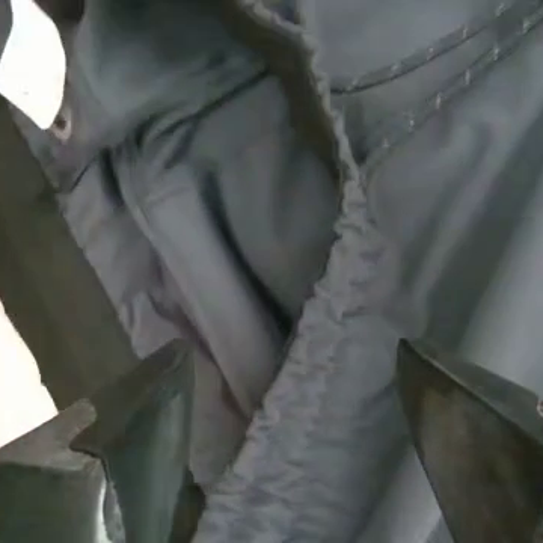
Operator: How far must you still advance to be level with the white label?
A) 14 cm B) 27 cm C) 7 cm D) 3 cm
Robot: A
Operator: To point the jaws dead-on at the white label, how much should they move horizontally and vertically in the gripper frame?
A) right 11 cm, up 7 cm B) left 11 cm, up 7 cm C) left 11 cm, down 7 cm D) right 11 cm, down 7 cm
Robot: B
